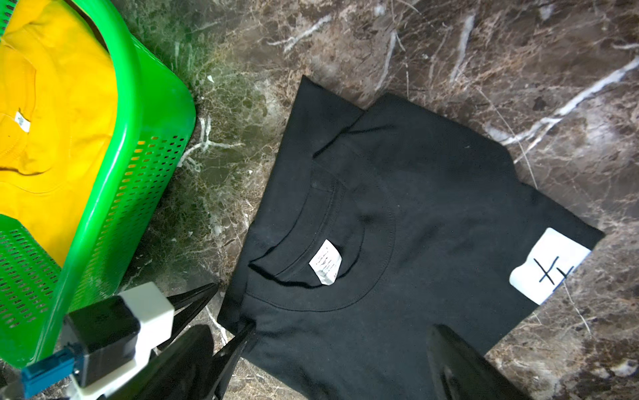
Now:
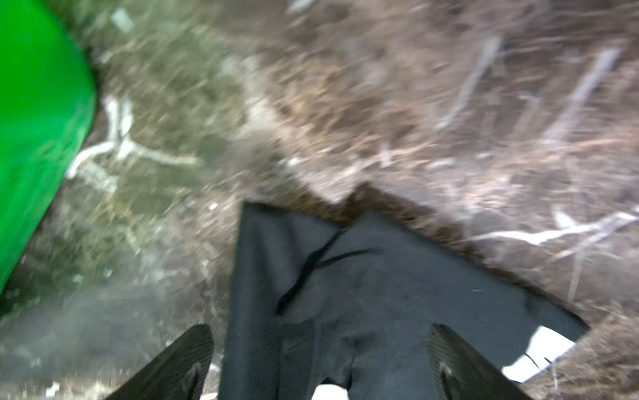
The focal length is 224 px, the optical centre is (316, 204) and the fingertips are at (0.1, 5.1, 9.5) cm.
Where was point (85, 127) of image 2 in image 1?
[189, 134]
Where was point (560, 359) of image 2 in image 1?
[571, 286]
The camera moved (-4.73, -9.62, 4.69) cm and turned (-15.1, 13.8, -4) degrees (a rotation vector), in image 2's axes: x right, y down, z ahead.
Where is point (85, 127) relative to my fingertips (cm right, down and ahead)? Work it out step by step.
Match in image 1: (189, 134)
Lens distortion: small
Without the rotation = (189, 134) rotated by (15.1, -13.8, 4) degrees = (84, 21)
Parallax in y = 21 − 127 = -106 px
Pixels from centre = 21 − 204 = -183 px
Depth = (focal length × move down − pixels from centre × move ahead) / parallax = (224 × (-9.62) − (-183) × 4.69) / (-106) = (-2154.88 − (-858.27)) / (-106) = -1296.61 / (-106) = 12.2 cm
Right of the camera ≈ -12.6 cm
Down from the camera ≈ -3.9 cm
From the fingertips = (right, down, depth) − fingertips = (-12.6, -3.9, 12.2) − (0.1, 5.1, 9.5) = (-12.7, -9.0, 2.7) cm
If I closed now, would that point be between the fingertips? no
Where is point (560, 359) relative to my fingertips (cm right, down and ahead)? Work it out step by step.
Match in image 1: (571, 286)
Lens distortion: small
Without the rotation = (571, 286) rotated by (15.1, -13.8, 4) degrees = (460, 226)
Parallax in y = 226 − 359 = -133 px
Pixels from centre = 226 − 204 = 22 px
Depth = (focal length × move down − pixels from centre × move ahead) / parallax = (224 × (-9.62) − 22 × 4.69) / (-133) = (-2154.88 − 103.18) / (-133) = -2258.06 / (-133) = 17.0 cm
Right of the camera ≈ 18.6 cm
Down from the camera ≈ 11.0 cm
From the fingertips = (right, down, depth) − fingertips = (18.6, 11.0, 17.0) − (0.1, 5.1, 9.5) = (18.5, 5.9, 7.5) cm
If I closed now, would that point be between the fingertips? no
